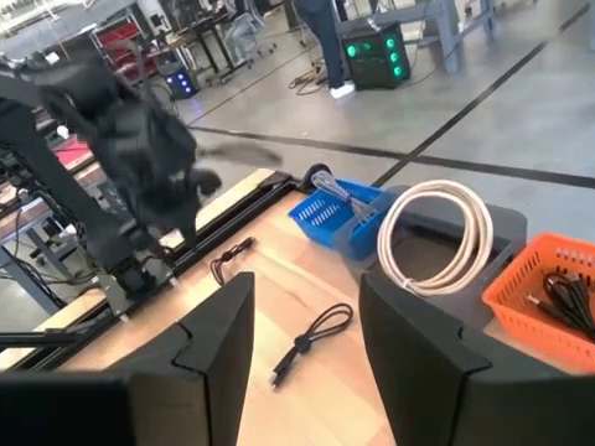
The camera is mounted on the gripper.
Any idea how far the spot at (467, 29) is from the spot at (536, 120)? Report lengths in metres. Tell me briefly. Roughly 1.46 m in a straight line.
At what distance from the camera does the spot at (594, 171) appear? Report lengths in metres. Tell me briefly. 1.79 m or so.
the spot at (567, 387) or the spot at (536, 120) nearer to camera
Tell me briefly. Closer: the spot at (567, 387)
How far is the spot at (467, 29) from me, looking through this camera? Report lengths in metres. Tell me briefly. 3.31 m from the camera.
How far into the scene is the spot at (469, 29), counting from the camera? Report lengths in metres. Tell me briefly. Around 3.32 m.
